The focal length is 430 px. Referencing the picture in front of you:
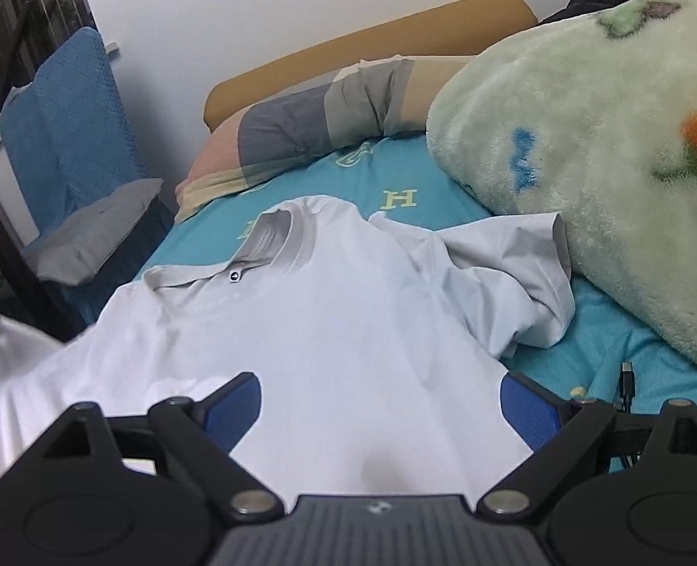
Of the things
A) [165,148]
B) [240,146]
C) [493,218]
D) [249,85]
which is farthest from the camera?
[165,148]

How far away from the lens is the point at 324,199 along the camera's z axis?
0.45m

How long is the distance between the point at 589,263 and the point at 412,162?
34.9 centimetres

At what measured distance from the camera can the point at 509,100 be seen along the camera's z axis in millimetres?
299

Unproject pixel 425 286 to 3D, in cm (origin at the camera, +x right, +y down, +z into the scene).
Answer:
(5.2, 0.3, 29.4)

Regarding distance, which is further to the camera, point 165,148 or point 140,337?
point 165,148

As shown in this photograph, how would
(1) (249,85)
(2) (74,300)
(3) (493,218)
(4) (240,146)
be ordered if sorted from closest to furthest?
(3) (493,218), (4) (240,146), (2) (74,300), (1) (249,85)

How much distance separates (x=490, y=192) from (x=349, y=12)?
81.9cm

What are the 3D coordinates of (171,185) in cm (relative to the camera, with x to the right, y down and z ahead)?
(-56.1, -30.5, 126.3)

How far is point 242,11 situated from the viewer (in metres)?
0.94

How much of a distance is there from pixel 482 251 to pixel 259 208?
38.7cm

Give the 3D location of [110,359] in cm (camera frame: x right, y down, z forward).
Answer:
(-24.2, 7.7, 38.7)

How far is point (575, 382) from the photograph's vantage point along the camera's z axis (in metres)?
0.24

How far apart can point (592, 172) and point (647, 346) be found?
0.12 meters

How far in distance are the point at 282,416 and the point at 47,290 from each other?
0.79 meters

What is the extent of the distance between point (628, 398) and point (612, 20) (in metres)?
0.26

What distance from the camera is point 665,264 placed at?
0.20 metres

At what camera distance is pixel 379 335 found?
0.960 ft

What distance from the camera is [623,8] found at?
21.8 cm

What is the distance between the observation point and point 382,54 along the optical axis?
0.85m

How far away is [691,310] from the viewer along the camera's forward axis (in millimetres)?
186

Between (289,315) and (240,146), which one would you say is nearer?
(289,315)
